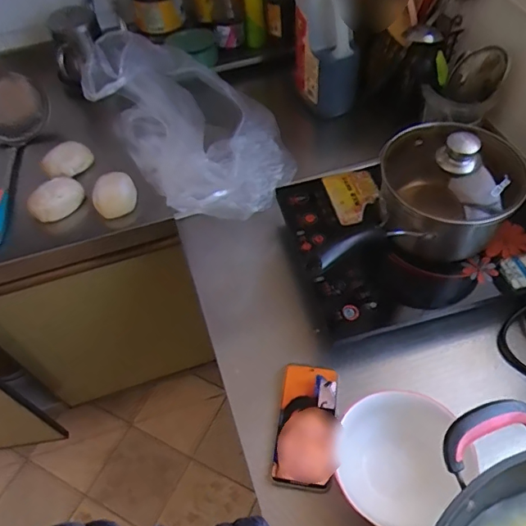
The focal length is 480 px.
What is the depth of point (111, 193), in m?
0.80
